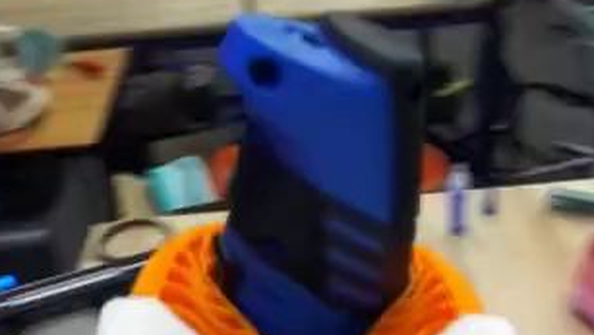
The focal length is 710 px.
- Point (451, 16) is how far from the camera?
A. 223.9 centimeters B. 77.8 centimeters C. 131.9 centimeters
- A. 223.9 centimeters
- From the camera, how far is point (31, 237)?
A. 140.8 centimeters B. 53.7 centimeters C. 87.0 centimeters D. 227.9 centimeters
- A. 140.8 centimeters
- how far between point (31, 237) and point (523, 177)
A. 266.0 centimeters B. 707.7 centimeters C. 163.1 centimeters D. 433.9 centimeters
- C. 163.1 centimeters
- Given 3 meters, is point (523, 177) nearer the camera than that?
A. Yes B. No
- A. Yes
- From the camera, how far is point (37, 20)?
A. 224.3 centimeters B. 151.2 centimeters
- A. 224.3 centimeters
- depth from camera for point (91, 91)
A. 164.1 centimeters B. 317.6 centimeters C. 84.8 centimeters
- A. 164.1 centimeters
